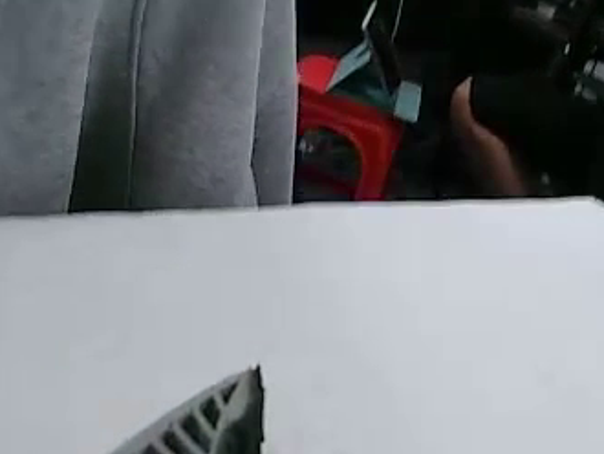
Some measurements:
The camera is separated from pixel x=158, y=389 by 0.350 metres.
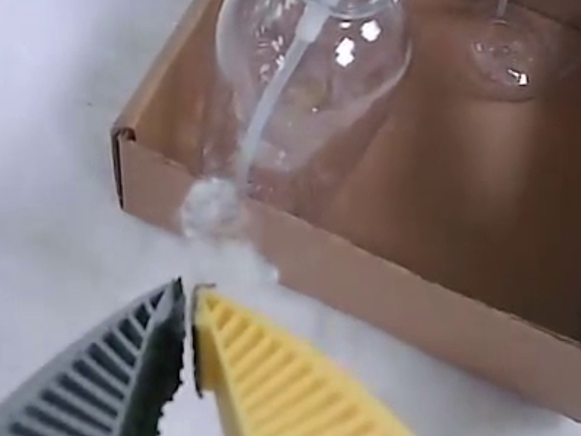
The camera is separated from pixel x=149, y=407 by 0.104 metres.
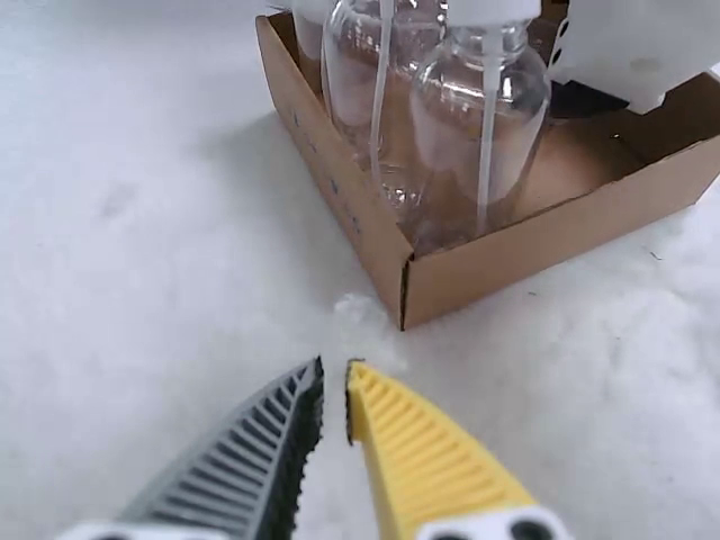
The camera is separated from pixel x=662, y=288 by 0.232 metres.
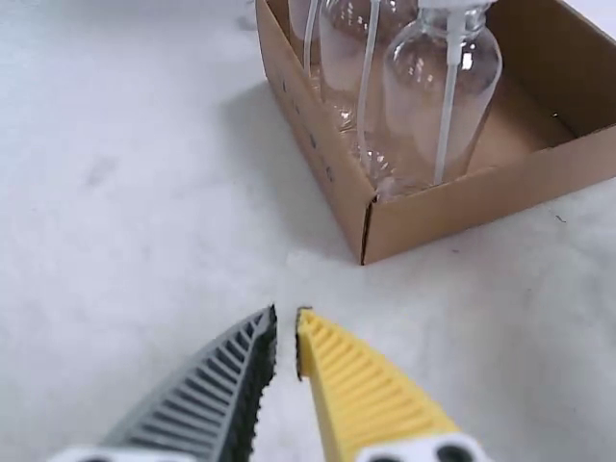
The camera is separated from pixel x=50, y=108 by 0.300 metres.
